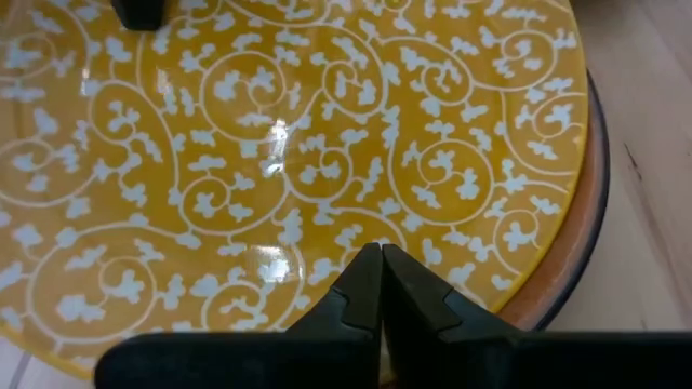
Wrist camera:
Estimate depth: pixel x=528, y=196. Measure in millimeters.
126 millimeters.
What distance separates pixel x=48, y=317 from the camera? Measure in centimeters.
11.1 centimeters.
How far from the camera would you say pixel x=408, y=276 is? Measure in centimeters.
8.1 centimeters.
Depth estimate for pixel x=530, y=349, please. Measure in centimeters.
3.5 centimeters.
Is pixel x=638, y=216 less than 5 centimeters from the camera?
No.
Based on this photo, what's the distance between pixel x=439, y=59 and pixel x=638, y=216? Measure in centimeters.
9.7 centimeters.
